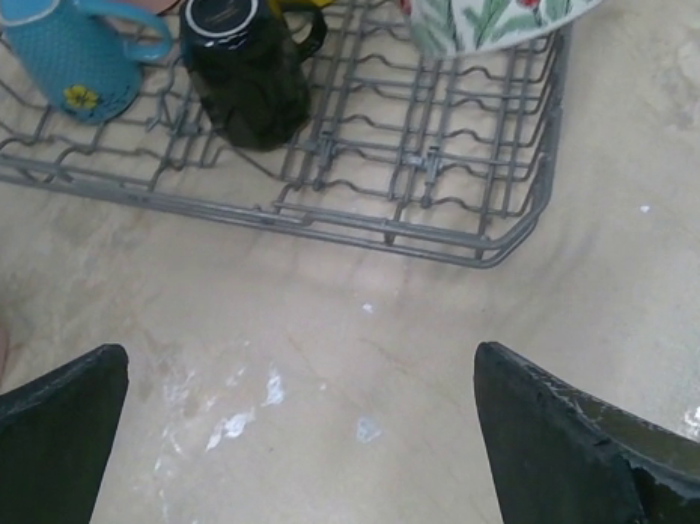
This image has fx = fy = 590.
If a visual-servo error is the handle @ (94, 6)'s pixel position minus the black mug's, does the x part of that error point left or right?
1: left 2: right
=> 1
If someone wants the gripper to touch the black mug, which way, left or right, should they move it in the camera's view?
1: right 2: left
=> 2
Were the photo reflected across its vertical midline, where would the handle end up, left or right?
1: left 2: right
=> 2
